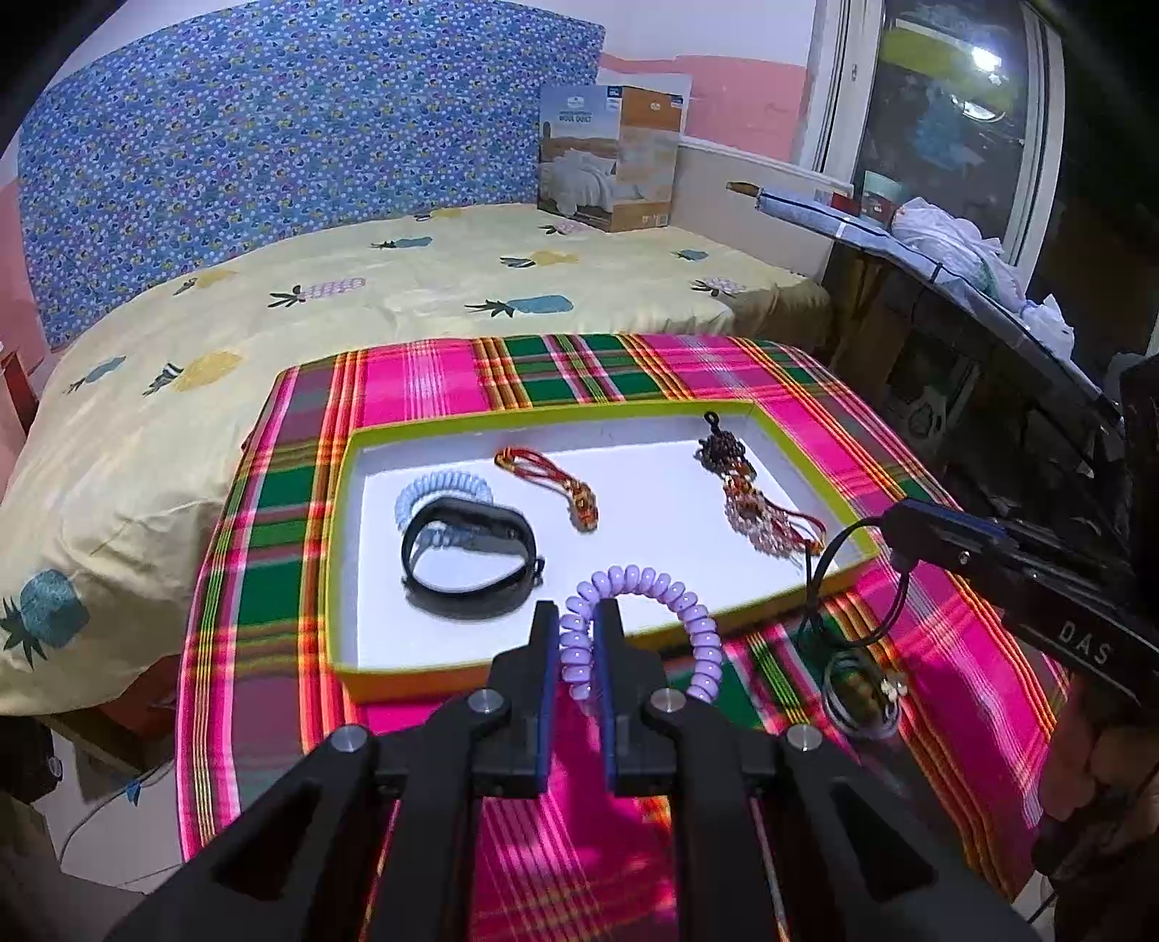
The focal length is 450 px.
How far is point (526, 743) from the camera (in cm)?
7.1
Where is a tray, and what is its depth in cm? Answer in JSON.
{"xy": [661, 508], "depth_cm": 26.1}
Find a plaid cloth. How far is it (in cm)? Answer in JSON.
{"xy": [577, 861], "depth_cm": 12.4}
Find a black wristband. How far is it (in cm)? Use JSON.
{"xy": [500, 527], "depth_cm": 21.0}
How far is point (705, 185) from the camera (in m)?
1.176
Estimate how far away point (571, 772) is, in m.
0.151
